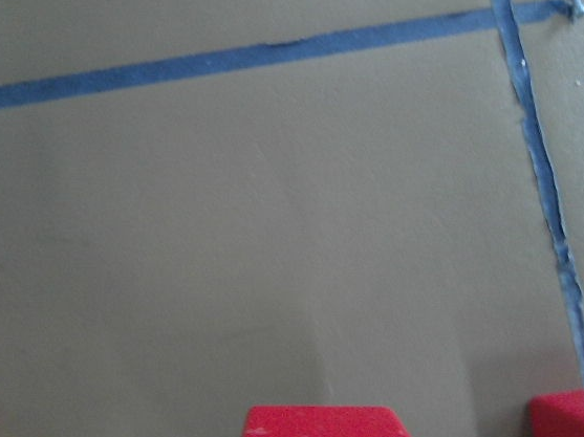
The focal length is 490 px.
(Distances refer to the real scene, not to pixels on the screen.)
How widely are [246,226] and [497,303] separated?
114 millimetres

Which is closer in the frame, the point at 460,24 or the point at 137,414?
the point at 137,414

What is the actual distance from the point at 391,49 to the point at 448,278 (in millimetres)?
106

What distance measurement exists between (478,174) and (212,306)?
130 mm

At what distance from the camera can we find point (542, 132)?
222 millimetres

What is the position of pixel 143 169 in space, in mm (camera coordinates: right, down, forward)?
(-64, -21, 211)

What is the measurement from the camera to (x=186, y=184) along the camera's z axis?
21.1cm

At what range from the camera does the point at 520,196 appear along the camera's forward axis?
21.8cm

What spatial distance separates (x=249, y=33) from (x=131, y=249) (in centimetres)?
10.9

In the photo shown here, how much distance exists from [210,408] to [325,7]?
0.183m

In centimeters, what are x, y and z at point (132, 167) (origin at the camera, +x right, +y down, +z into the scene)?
(-6.9, -2.2, 21.1)

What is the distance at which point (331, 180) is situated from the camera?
8.45 inches

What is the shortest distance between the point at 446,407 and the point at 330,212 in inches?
3.78

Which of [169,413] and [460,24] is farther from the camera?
[460,24]

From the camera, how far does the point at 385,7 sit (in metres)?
0.225

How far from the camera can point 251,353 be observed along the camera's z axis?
204mm

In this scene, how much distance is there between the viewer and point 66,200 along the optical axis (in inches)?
8.19

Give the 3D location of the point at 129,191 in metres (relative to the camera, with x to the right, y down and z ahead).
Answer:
(-0.070, -0.012, 0.210)

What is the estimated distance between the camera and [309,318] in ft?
0.678

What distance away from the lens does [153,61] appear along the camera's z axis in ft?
0.712
